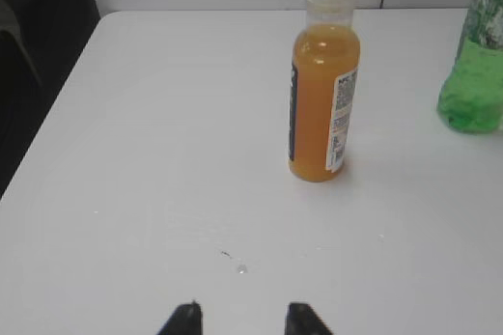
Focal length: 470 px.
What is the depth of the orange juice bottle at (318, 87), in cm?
36.4
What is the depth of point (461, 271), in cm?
38.2
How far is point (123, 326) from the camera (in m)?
0.374
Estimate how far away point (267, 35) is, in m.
0.614
